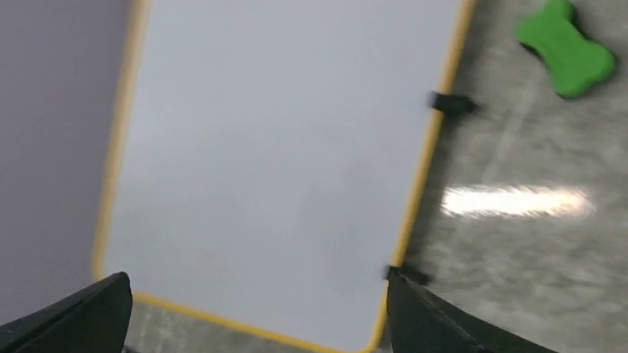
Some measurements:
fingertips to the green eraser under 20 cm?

No

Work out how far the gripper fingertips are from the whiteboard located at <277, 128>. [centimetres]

28.2 cm

